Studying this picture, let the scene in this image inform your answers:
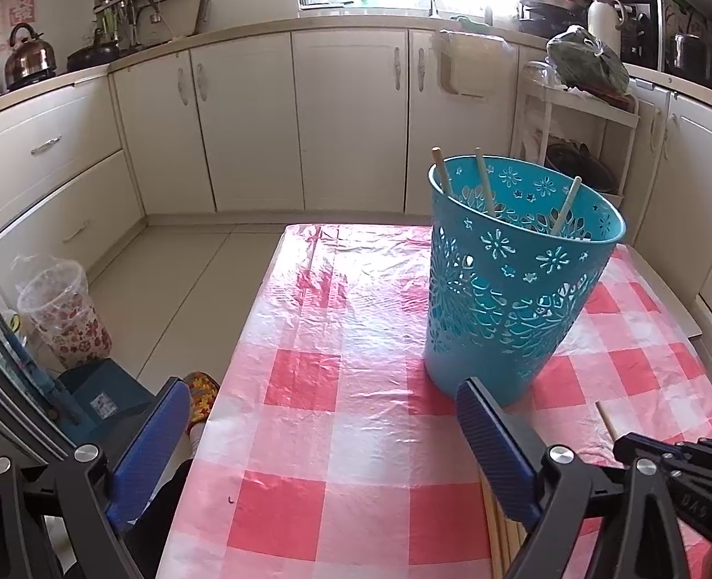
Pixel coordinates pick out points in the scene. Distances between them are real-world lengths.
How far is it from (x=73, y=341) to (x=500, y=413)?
0.957 m

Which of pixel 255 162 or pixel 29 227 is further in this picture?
pixel 255 162

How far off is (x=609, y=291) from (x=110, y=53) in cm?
177.7

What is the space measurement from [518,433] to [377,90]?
112.3 cm

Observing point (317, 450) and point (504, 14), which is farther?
point (504, 14)

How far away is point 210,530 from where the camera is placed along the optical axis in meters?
0.163

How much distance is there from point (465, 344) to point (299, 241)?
26.5 centimetres

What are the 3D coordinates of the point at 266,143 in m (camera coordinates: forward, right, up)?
(1.114, -0.306, 0.515)

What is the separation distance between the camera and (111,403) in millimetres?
660

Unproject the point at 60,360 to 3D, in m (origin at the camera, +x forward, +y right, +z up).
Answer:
(0.668, -0.789, -0.200)

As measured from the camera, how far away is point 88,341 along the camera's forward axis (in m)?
0.710

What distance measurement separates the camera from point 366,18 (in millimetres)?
830

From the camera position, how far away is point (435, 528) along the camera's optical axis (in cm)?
17.7

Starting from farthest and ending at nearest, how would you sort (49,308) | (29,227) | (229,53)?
(229,53), (29,227), (49,308)

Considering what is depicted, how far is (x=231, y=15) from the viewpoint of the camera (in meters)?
1.182

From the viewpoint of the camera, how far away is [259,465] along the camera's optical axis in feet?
0.678

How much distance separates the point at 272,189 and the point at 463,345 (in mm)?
1158

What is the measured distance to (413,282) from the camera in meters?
0.371

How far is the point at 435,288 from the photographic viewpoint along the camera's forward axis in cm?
22.6

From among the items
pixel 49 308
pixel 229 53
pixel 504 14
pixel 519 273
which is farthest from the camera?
pixel 504 14

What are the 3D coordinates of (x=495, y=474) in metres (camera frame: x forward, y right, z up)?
(0.082, 0.040, -0.051)

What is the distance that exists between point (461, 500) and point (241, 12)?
1840 mm

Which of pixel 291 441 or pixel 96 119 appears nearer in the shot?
pixel 291 441
